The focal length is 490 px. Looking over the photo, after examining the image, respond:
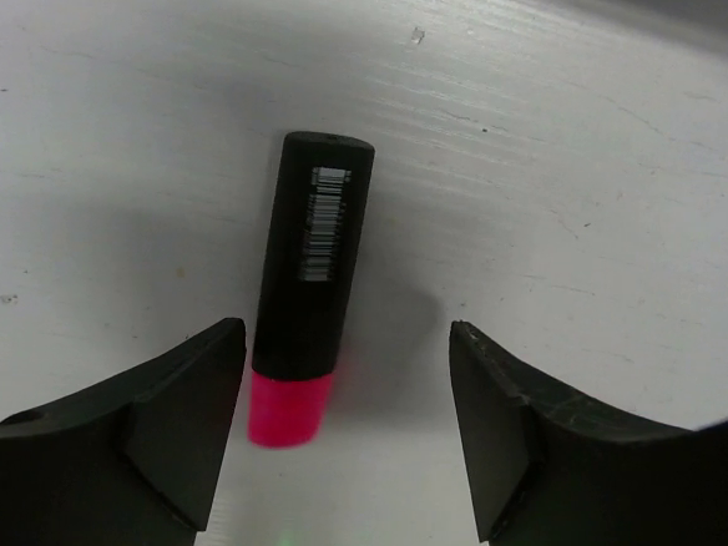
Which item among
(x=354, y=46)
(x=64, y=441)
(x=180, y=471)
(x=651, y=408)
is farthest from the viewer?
(x=651, y=408)

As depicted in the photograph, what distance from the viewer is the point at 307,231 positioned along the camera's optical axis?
129 mm

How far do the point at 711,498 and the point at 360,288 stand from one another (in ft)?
0.394

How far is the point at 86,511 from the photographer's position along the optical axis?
6.7 cm

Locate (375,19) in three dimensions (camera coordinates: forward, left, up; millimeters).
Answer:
(119, -3, 62)

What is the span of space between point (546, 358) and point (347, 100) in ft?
0.372

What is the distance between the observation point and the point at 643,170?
0.142m

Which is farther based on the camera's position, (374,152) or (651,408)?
(651,408)

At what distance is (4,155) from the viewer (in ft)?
0.426

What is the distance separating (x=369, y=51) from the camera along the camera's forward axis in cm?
12.3

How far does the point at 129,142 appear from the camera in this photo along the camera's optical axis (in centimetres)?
13.0

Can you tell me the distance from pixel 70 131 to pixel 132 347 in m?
0.071

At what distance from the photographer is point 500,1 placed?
0.119 metres

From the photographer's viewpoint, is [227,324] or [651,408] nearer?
[227,324]

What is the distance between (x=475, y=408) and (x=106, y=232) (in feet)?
0.373

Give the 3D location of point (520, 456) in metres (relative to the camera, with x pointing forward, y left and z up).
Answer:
(0.080, -0.026, -0.030)

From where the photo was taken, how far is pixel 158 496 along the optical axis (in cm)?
8.9

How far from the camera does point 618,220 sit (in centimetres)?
15.0

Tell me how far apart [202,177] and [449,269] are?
0.079 m

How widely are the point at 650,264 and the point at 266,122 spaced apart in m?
0.128

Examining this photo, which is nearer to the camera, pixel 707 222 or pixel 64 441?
pixel 64 441

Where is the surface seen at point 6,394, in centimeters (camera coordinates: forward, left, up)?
(17.0, 12.6, -4.3)

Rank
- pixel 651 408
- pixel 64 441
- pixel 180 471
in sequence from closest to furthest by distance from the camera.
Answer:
pixel 64 441 → pixel 180 471 → pixel 651 408
